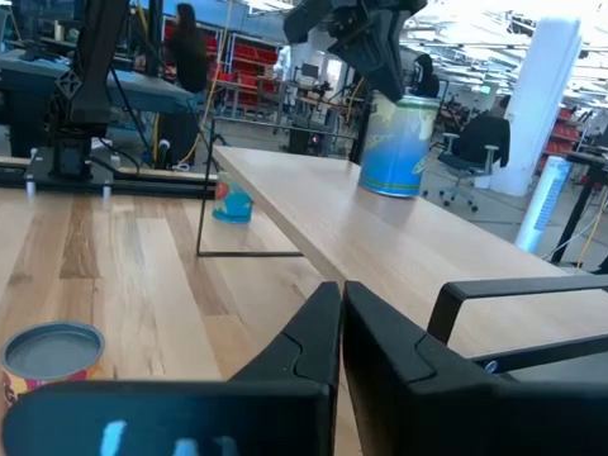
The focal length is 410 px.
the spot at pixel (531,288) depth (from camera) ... 0.190 meters
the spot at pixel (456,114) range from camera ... 4.658 meters
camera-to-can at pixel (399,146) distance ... 0.407 meters
